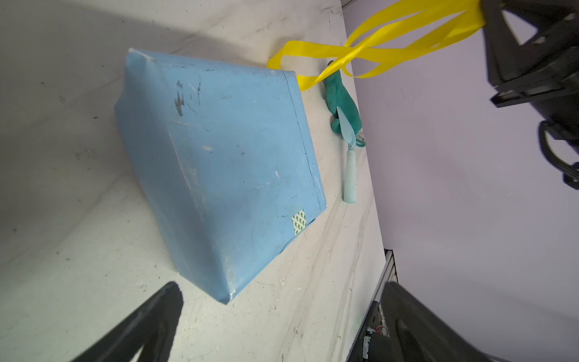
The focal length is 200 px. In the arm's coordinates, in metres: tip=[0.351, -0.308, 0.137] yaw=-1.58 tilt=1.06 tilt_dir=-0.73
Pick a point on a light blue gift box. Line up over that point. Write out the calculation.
Light blue gift box: at (212, 121)
Where the gripper would land: (234, 280)
Offset right in the image: about -0.025 m
Offset up in the image: about 0.086 m
Image right, in the arm's axes = (cos(yaw), sin(yaw)) = (cos(-1.58), sin(-1.58)) = (-0.009, -1.000)
Image up, in the arm's axes = (-sin(yaw), cos(yaw)) = (1.000, -0.009)
Move = offset right * image right + offset up * image up = -0.025 * (-0.009, -1.000) + 0.086 * (1.000, -0.009) = (0.086, 0.024) m
Goal = tip + move = (0.351, -0.308) + (0.086, 0.024) = (0.437, -0.284) m
Distance to move = sqrt(0.086^2 + 0.024^2) = 0.089 m
Already lined up (within 0.02 m)? 0.089 >= 0.02, so no
